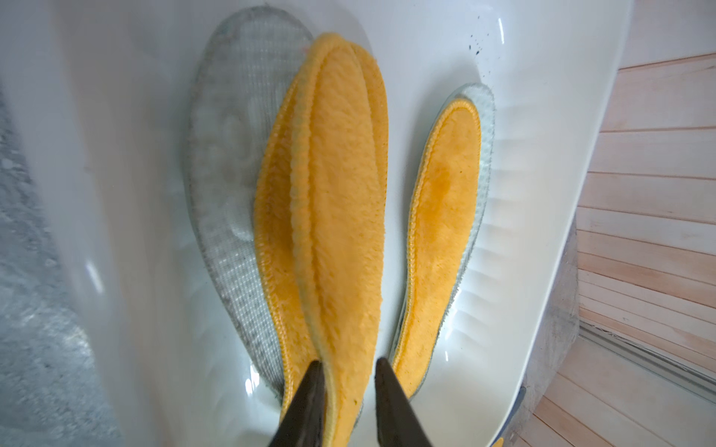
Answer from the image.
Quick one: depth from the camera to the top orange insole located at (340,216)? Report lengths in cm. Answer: The top orange insole located at (340,216) sits about 9.6 cm away.
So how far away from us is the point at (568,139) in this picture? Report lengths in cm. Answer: Its depth is about 16.8 cm.
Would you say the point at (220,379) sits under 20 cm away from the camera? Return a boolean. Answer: true
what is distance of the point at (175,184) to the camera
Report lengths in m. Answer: Looks like 0.102 m.
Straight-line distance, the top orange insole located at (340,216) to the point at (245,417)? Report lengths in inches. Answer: Close to 5.6 in.
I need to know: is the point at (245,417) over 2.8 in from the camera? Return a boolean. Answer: true
